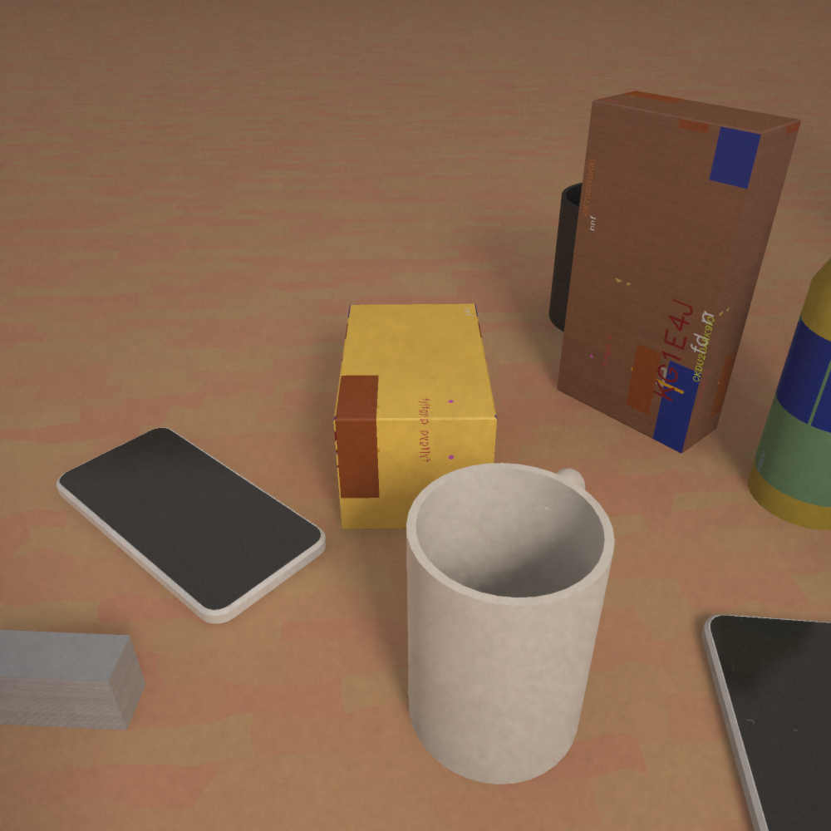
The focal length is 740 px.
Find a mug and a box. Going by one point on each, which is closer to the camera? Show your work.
Mug: at (498, 649), depth ≈ 22.1 cm
Box: at (408, 406), depth ≈ 34.1 cm
Comparison: 22.1 < 34.1
Closer to the camera: mug
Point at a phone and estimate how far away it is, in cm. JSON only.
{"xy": [192, 522], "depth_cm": 36.3}
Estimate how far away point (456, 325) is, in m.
0.41
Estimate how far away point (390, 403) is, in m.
0.34
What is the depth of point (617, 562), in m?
0.35
